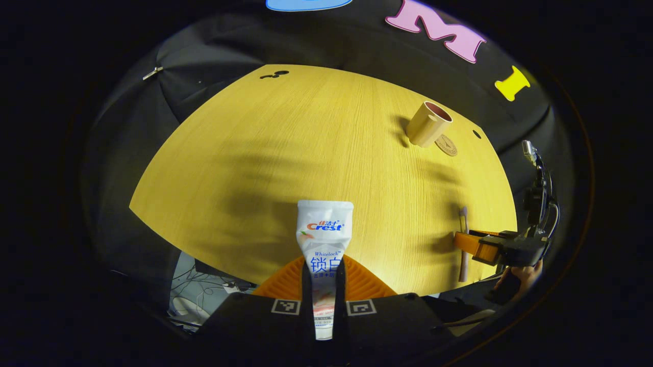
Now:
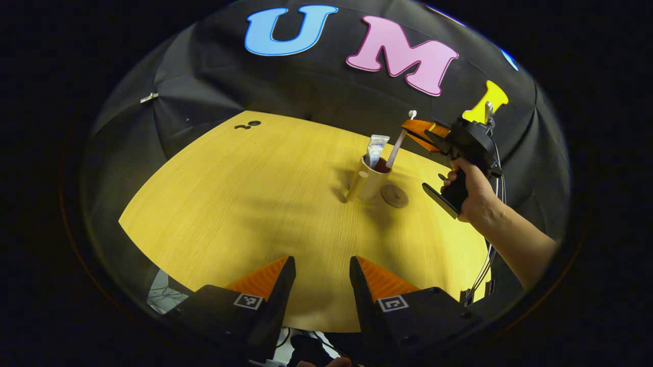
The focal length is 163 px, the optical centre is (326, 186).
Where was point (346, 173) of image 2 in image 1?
[399, 120]
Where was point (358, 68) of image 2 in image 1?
[398, 27]
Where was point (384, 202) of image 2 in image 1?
[439, 149]
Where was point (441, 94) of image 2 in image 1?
[476, 63]
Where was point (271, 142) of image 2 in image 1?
[309, 88]
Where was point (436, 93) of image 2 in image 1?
[472, 60]
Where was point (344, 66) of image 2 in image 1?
[383, 23]
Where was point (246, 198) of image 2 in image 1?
[300, 143]
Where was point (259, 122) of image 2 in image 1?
[286, 71]
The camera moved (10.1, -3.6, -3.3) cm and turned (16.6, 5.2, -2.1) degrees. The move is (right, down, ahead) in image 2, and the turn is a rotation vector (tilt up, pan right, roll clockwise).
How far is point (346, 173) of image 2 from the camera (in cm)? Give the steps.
Same point in image 1: (399, 120)
Lens distortion: too large to triangulate
Depth ≈ 45.6 cm
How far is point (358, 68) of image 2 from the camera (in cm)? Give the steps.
Same point in image 1: (398, 27)
Lens distortion: too large to triangulate
Depth ≈ 40.7 cm
